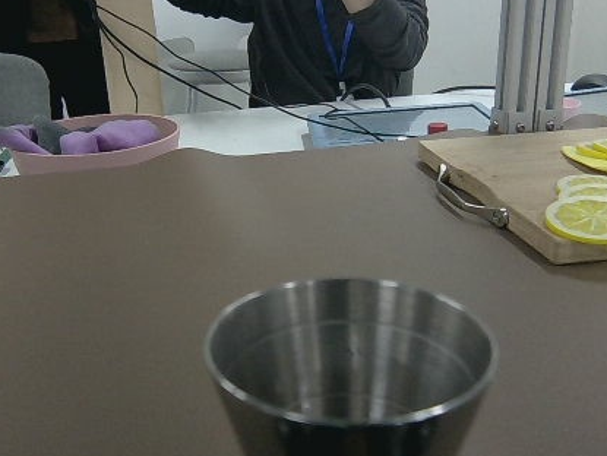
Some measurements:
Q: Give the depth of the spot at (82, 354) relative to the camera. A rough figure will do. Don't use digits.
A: Thirteen inches
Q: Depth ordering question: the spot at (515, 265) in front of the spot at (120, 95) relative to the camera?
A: Yes
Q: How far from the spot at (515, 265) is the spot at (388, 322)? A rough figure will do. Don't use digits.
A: Eleven inches
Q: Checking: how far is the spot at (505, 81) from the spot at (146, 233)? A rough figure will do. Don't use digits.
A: Fifteen inches
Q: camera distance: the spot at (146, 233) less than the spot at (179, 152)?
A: Yes
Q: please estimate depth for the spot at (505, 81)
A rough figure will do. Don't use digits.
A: Twenty-six inches
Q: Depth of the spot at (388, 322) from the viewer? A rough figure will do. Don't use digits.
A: Seven inches
